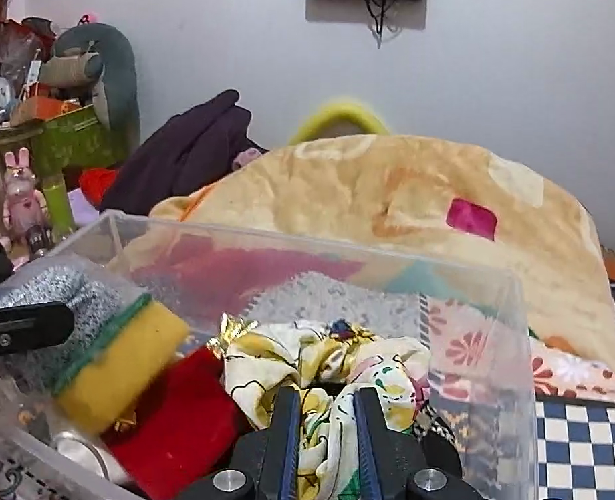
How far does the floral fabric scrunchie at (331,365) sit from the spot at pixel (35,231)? 1.054 meters
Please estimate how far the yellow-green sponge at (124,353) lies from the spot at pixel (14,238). 1.061 meters
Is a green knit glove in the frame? No
